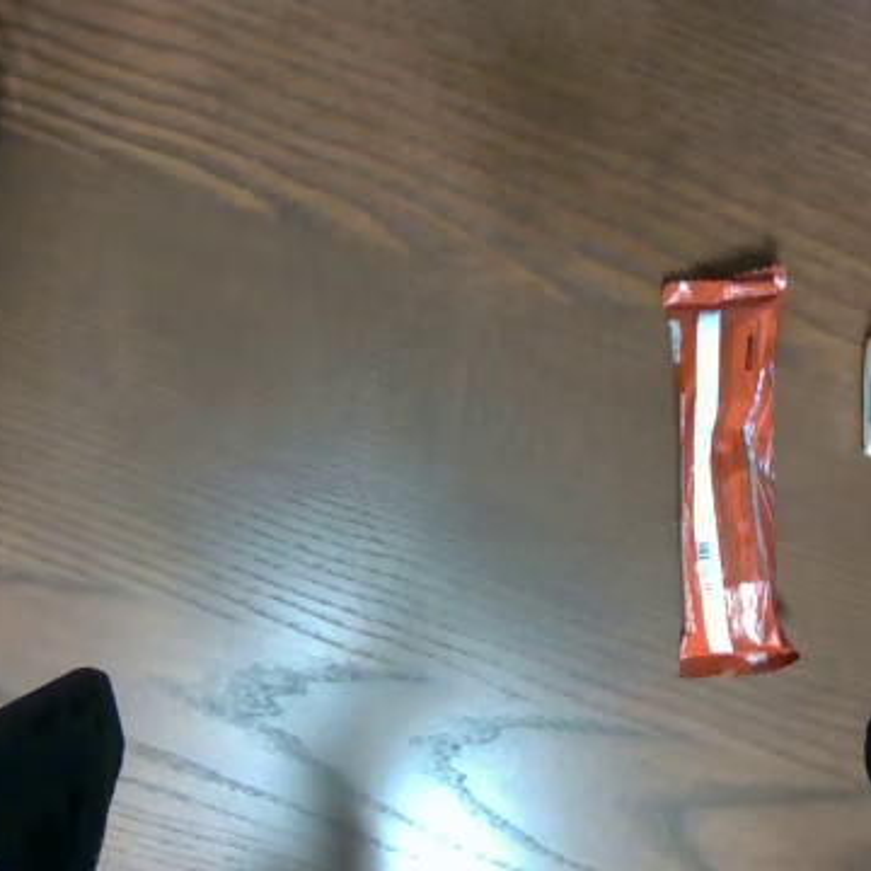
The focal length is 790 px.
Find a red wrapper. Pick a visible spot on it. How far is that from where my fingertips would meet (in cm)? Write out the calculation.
Where the fingertips would meet: pixel (484, 715), depth ~ 9.5 cm
Red wrapper: pixel (724, 313), depth ~ 34.2 cm
Forward = object depth - fingertip depth = 34.2 - 9.5 = 24.7 cm
Right of the fingertips ~ 10.2 cm
Down from the fingertips ~ -8.8 cm
Total distance = sqrt(forward**2 + right**2 + down**2) = sqrt(24.7**2 + 10.2**2 + (-8.8)**2) = 28.1 cm
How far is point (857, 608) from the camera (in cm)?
36.7
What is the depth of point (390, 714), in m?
0.366
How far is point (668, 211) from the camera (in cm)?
34.9
